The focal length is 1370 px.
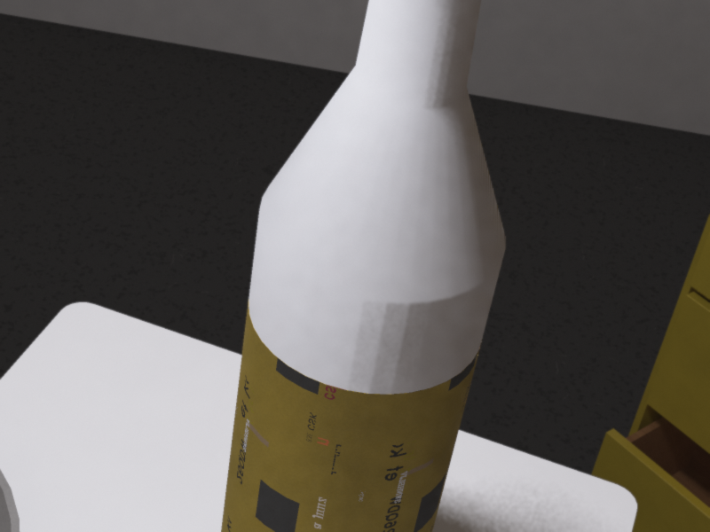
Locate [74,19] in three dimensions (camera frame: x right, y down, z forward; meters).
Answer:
(-0.551, -0.485, 2.678)

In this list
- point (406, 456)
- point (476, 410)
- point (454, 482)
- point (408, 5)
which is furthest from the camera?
point (476, 410)

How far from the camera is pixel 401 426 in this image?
0.421m

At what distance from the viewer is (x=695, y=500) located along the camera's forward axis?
1.414m

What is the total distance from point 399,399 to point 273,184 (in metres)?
0.075

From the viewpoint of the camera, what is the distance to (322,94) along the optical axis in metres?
2.612

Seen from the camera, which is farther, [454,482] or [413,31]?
[454,482]

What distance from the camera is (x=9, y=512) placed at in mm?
492

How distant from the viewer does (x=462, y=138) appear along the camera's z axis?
384 mm

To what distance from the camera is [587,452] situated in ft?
6.339

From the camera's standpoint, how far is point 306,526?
17.62 inches

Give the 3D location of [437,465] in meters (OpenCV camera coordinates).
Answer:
(0.027, 0.065, 0.448)

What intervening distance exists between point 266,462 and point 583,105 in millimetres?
2322

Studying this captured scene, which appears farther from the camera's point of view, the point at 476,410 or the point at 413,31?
the point at 476,410

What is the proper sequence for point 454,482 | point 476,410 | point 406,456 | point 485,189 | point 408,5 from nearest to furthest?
point 408,5, point 485,189, point 406,456, point 454,482, point 476,410

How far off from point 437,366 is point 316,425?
4.3 centimetres

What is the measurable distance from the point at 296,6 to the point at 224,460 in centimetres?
211.2

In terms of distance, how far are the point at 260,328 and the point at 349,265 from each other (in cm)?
4.8

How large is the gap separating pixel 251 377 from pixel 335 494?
46 millimetres

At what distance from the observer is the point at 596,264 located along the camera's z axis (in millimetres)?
2296

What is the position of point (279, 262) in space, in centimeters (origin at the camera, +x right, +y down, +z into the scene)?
(-2.2, -0.1, 39.9)

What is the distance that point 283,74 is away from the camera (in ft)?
8.703
